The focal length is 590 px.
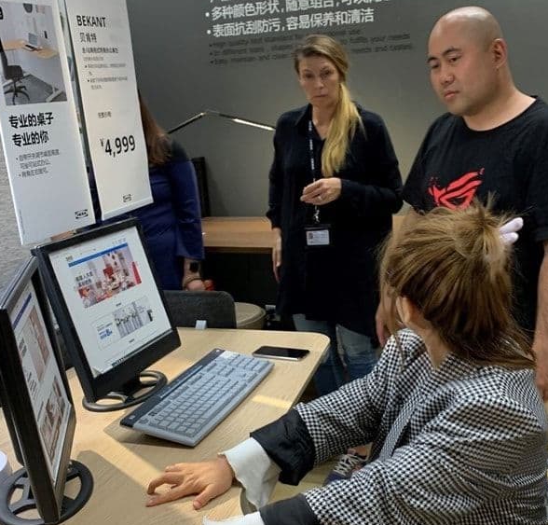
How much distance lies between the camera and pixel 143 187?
213 cm

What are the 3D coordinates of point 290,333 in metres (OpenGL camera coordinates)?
(0.05, -0.22, -1.80)

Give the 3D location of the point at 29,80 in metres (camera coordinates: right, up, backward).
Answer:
(-0.64, 0.48, -1.54)

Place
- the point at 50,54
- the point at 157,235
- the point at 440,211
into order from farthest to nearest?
the point at 157,235, the point at 50,54, the point at 440,211

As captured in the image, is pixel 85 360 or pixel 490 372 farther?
pixel 85 360

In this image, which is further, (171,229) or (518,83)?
(518,83)

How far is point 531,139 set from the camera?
156 cm

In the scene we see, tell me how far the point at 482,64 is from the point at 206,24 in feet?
7.81

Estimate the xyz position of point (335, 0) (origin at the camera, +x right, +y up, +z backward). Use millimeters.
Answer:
(349, 1473, -3326)

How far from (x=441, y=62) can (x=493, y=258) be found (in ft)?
3.17

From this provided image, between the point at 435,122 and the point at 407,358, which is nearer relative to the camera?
the point at 407,358

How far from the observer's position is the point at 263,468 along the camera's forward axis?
1.12 meters

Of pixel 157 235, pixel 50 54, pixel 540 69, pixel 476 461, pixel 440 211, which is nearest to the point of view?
pixel 476 461

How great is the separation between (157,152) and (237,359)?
3.44 ft

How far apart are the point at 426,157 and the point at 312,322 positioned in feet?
2.69

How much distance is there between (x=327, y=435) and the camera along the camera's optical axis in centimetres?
122

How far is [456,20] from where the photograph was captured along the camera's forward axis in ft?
5.57

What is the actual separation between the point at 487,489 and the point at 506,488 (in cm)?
3

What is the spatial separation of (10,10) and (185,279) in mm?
1202

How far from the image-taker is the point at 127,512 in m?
1.00

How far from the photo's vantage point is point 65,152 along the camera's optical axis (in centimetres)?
167

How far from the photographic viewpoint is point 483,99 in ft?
5.50

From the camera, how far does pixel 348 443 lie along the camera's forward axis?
125 cm
